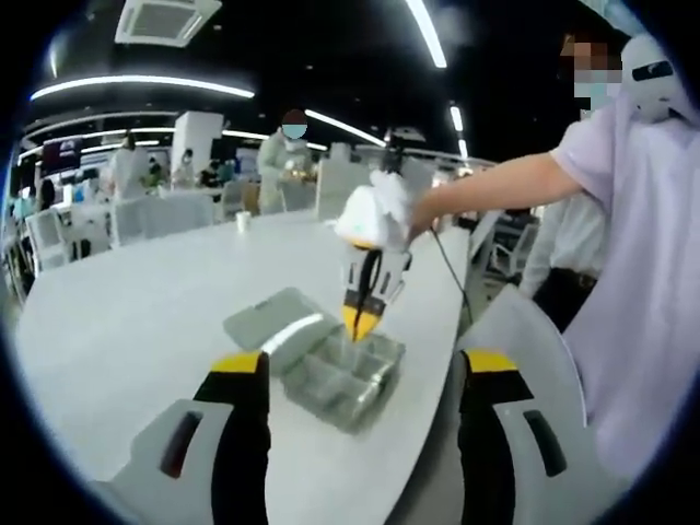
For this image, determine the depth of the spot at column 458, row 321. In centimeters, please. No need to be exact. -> 50 centimeters
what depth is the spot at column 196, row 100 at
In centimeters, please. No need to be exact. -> 336 centimeters
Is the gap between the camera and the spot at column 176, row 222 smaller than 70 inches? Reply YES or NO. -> YES
